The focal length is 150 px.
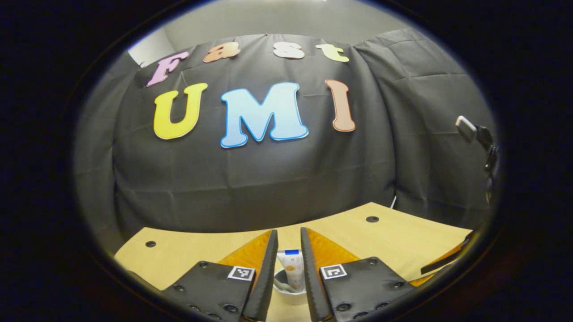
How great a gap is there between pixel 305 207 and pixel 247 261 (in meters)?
0.676

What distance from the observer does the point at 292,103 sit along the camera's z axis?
2.344 ft

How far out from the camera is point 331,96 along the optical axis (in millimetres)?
750

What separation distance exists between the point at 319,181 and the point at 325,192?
8.1cm

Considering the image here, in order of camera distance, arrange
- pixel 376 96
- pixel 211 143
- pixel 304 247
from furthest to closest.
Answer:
pixel 376 96
pixel 211 143
pixel 304 247

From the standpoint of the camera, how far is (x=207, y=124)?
0.612 m

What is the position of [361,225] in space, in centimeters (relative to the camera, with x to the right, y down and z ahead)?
(28.1, 25.2, 44.1)

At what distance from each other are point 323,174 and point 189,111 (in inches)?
32.33

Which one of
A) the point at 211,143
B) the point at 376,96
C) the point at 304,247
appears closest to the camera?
the point at 304,247

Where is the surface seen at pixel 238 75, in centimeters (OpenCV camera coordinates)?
(-28.1, -61.5, 65.6)

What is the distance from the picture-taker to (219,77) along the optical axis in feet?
2.049

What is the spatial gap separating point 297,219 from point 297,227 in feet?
0.596

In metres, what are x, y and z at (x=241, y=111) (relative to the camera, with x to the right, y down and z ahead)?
(-0.223, -0.317, 0.657)

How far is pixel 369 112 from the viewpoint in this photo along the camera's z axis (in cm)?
79.6

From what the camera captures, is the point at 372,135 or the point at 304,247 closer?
the point at 304,247

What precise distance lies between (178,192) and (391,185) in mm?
1323

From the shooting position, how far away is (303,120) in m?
0.721

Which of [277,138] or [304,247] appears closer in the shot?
[304,247]

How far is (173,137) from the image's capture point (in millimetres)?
563

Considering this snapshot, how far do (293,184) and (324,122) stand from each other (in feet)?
1.361

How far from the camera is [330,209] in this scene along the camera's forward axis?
754 millimetres

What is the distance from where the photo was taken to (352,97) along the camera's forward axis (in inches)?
32.04
